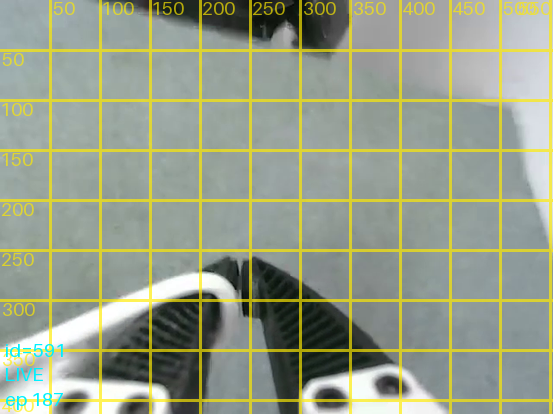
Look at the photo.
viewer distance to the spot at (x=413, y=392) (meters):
0.075
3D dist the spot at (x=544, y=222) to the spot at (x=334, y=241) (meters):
0.274
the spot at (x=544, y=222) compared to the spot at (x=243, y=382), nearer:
spot at (x=243, y=382)
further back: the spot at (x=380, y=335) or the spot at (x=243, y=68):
spot at (x=243, y=68)
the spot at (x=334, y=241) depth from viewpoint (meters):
0.374
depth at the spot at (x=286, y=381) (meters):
0.086
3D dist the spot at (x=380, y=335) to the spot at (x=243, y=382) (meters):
0.130
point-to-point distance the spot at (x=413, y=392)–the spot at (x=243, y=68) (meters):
0.391
